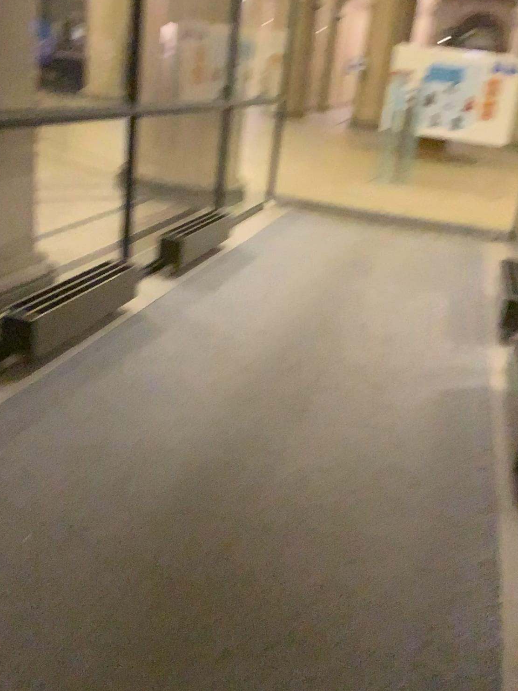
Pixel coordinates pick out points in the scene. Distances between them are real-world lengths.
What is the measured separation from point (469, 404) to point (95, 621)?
234cm

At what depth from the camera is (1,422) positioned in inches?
120

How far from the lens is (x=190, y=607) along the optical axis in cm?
219

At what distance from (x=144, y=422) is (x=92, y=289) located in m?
1.12

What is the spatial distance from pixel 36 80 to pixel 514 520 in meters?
3.40

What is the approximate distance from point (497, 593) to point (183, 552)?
1030 millimetres

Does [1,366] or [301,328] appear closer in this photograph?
[1,366]

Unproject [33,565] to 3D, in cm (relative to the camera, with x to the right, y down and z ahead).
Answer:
(-70, 68, 226)

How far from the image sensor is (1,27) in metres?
3.75

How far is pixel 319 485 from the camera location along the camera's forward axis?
2.92 metres

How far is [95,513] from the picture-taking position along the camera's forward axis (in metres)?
2.56

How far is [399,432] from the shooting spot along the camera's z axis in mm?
3421

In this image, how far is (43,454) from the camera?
287 centimetres

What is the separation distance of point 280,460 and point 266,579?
761 millimetres

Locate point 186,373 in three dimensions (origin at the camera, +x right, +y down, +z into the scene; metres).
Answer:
(-0.37, 0.14, 3.77)

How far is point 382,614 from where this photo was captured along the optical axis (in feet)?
7.46

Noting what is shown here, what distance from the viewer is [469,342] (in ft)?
15.1

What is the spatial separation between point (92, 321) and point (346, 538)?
2.05 meters

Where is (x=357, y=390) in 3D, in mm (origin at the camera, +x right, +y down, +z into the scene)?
(503, 233, 3804)
